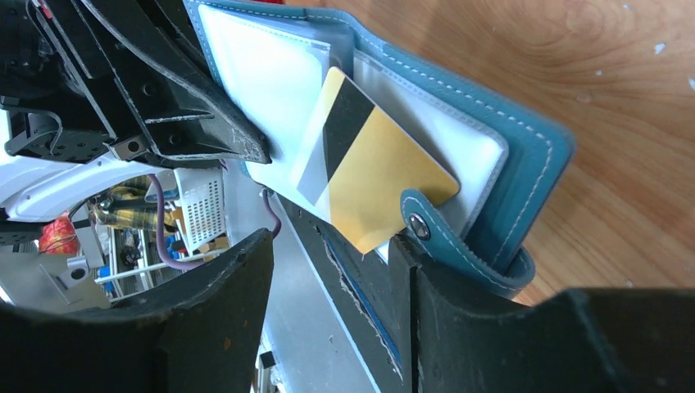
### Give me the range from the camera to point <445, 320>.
Estimated at 2.4 inches.

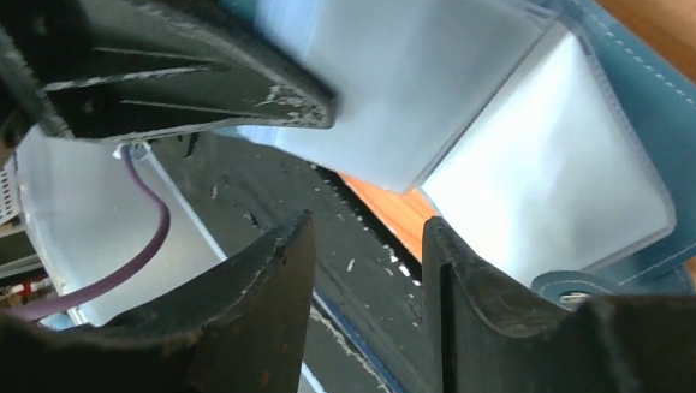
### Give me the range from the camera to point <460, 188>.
Estimated at 6.6 inches.

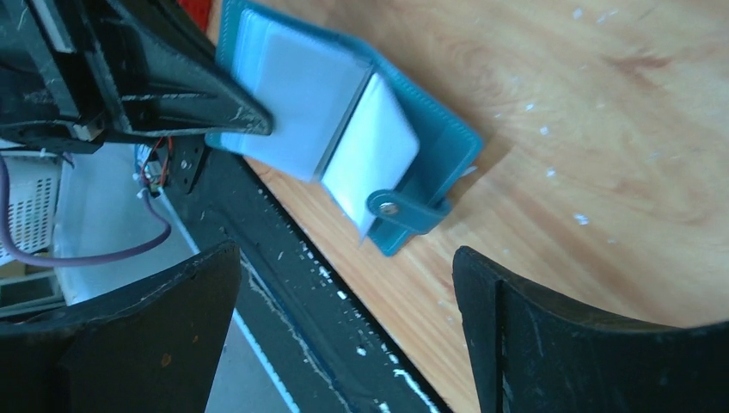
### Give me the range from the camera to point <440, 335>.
Estimated at 9.0 inches.

